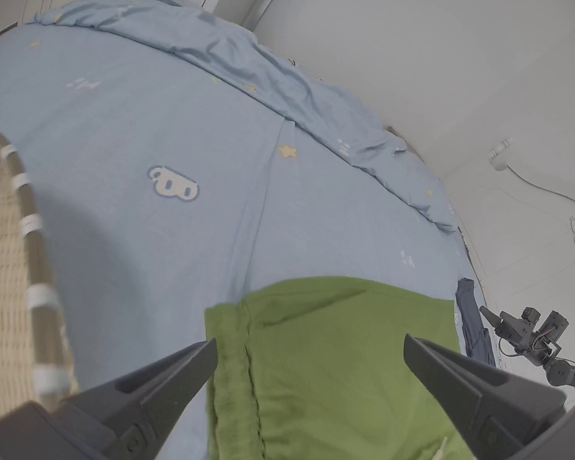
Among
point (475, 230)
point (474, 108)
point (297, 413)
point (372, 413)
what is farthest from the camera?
point (474, 108)

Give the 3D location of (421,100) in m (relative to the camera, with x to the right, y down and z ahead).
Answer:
(0.917, -0.939, 1.122)

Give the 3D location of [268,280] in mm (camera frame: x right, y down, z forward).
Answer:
(-18, 46, 183)

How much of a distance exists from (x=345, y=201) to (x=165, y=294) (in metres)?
0.29

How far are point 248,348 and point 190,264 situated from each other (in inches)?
3.08

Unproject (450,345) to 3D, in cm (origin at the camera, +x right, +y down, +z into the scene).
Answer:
(31.7, 22.7, 28.6)

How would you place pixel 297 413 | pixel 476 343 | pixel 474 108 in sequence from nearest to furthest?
pixel 297 413 → pixel 476 343 → pixel 474 108

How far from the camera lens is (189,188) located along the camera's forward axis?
0.621ft

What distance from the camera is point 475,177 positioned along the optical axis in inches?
34.69

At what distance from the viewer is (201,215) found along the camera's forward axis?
0.598 ft

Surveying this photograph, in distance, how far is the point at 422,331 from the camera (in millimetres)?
254

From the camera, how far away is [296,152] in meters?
0.33

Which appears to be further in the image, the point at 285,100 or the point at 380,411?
the point at 285,100

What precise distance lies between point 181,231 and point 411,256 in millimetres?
413

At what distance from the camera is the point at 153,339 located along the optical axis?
113mm

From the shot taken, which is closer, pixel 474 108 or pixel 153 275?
pixel 153 275

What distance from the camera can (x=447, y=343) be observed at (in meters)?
0.28

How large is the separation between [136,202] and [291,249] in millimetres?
154

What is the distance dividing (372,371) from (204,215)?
229mm

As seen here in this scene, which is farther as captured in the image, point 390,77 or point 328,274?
point 390,77

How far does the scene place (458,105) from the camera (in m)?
1.06

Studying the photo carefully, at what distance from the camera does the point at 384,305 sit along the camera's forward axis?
233mm

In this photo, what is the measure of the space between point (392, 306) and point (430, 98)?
1.60 metres
